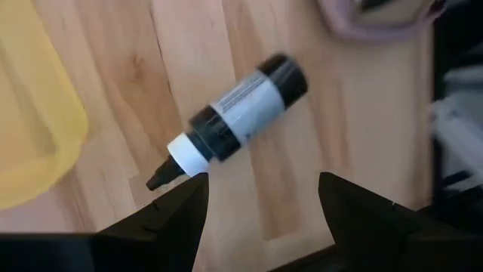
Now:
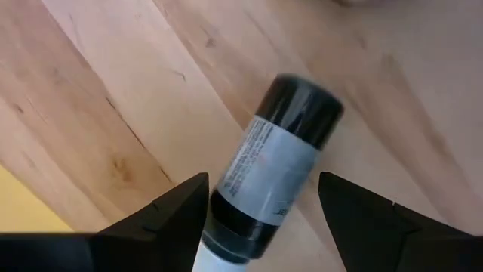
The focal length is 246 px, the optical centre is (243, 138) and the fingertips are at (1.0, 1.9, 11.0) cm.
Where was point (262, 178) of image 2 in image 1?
[246, 109]
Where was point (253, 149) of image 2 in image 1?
[248, 88]
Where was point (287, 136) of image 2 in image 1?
[271, 89]
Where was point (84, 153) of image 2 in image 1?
[113, 40]
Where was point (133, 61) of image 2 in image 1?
out of view
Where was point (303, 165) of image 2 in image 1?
[273, 112]
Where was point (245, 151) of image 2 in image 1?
[242, 87]
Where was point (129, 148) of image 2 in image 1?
[150, 53]
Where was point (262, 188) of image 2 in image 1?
[243, 115]
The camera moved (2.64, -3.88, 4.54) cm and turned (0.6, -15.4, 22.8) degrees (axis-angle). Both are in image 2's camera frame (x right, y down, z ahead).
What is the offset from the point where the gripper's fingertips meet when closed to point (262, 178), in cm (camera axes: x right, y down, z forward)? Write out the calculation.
In image 1: (246, 109)
Lens distortion: small
Corrected for the turn = (246, 109) rotated by (-0.6, 15.4, -22.8) degrees = (301, 98)
Shift in y = 98 - 178 = -80 px
Pixels from centre = 98 - 138 = -40 px
Depth = (focal length * move down - pixels from centre * move ahead) / shift = (246 * (-3.88) - (-40) * 4.54) / (-80) = (-954.48 - (-181.6)) / (-80) = -772.88 / (-80) = 9.7 cm
Right of the camera = (x - centre x) * depth / focal length = (262 - 243) * 9.7 / 246 = 0.7 cm
Down from the camera = (y - centre y) * depth / focal length = (178 - 138) * 9.7 / 246 = 1.6 cm
From the fingertips = (right, down, depth) - fingertips = (0.7, 1.6, 9.7) - (1.0, 1.9, 11.0) = (-0.3, -0.3, -1.3) cm
Between the fingers? yes
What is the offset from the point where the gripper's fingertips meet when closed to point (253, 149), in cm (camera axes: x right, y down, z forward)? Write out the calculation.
In image 1: (248, 88)
Lens distortion: small
Corrected for the turn = (248, 88) rotated by (-0.6, 15.4, -22.8) degrees = (294, 78)
Shift in y = 78 - 149 = -71 px
Pixels from centre = 78 - 138 = -60 px
Depth = (focal length * move down - pixels from centre * move ahead) / shift = (246 * (-3.88) - (-60) * 4.54) / (-71) = (-954.48 - (-272.4)) / (-71) = -682.08 / (-71) = 9.6 cm
Right of the camera = (x - centre x) * depth / focal length = (253 - 243) * 9.6 / 246 = 0.4 cm
Down from the camera = (y - centre y) * depth / focal length = (149 - 138) * 9.6 / 246 = 0.4 cm
From the fingertips = (right, down, depth) - fingertips = (0.4, 0.4, 9.6) - (1.0, 1.9, 11.0) = (-0.6, -1.5, -1.4) cm
Between the fingers? no
